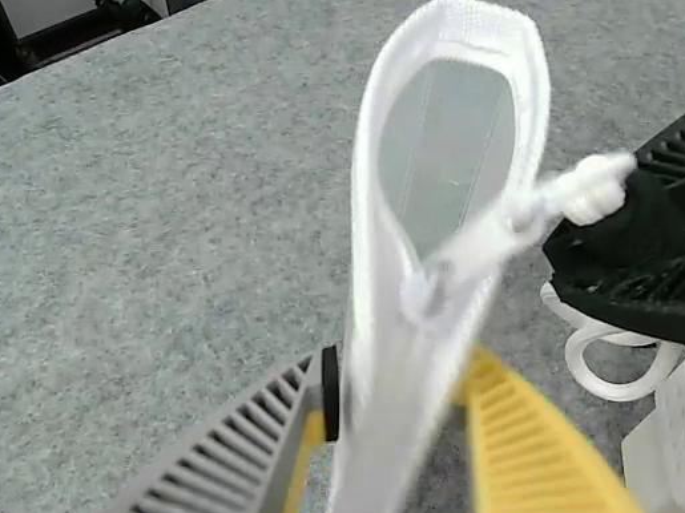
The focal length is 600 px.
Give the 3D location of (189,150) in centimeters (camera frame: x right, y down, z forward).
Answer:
(-10.8, -7.4, 43.2)

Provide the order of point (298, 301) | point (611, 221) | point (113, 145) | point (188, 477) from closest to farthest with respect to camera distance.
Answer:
point (188, 477)
point (611, 221)
point (298, 301)
point (113, 145)

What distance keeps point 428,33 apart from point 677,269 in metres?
0.084

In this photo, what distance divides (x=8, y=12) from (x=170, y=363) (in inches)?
65.33

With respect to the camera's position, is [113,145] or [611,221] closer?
[611,221]

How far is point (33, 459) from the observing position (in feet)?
0.980

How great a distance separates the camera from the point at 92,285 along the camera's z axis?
0.362 metres

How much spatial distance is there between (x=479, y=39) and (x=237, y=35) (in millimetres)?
402

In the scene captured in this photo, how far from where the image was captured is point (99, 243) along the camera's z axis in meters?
0.381

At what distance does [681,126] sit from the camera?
0.466 feet

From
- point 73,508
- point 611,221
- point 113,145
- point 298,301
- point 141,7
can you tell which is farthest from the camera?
point 141,7

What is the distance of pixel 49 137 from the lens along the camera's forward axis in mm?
442

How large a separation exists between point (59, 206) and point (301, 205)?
15.7 cm

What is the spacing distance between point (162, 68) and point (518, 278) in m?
0.323

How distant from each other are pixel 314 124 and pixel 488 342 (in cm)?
21.0

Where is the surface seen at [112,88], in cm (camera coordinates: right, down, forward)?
(-17.7, -12.9, 47.7)

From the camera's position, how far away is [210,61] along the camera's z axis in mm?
497

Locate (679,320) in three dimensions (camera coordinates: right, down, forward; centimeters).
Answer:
(6.8, 1.3, 12.2)

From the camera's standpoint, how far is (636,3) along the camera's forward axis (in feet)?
1.819

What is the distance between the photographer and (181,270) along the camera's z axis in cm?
36.8

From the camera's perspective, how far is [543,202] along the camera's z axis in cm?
11.6

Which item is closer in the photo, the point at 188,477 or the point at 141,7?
the point at 188,477

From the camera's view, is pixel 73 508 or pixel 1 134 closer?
pixel 73 508
